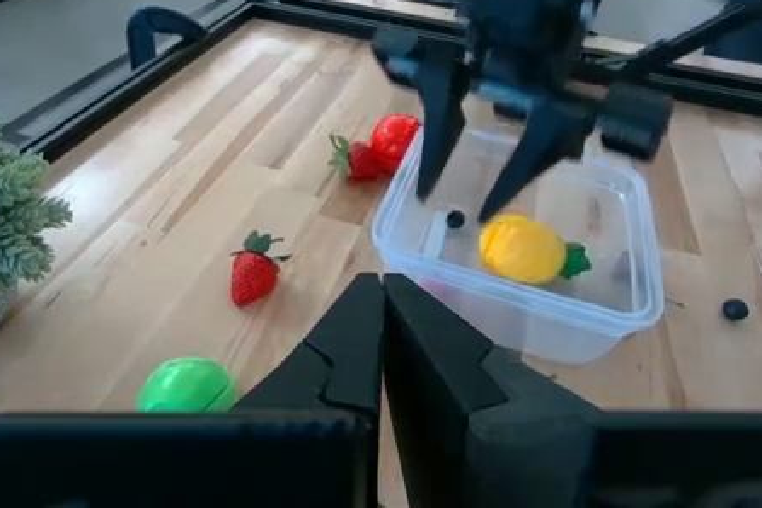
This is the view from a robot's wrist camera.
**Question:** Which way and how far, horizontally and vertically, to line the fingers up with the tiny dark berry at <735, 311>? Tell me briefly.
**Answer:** Shift it 26.7cm to the right and 14.5cm down.

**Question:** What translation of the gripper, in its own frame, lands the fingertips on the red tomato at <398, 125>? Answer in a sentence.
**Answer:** The gripper should go 4.0cm to the right, 4.5cm down and 39.1cm forward.

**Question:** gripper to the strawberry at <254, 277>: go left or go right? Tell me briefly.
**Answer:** I'm going with left.

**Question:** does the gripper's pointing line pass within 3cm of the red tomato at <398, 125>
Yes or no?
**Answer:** No

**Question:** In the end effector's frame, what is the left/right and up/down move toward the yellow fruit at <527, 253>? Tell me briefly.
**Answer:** You'd move 11.7cm to the right and 10.3cm down.

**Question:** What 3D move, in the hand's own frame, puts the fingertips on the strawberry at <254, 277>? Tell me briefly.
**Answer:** It's 6.7cm to the left, 11.3cm down and 23.1cm forward.

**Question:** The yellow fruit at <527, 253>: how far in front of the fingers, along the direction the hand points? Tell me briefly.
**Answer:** Roughly 24.7cm ahead of the tips.

